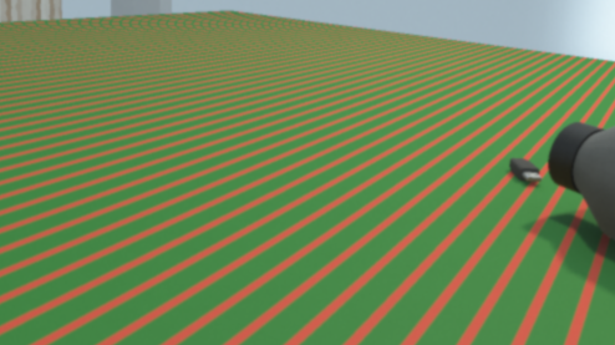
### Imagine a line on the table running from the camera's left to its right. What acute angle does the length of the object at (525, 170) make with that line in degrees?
88

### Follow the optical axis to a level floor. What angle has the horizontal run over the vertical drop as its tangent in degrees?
73

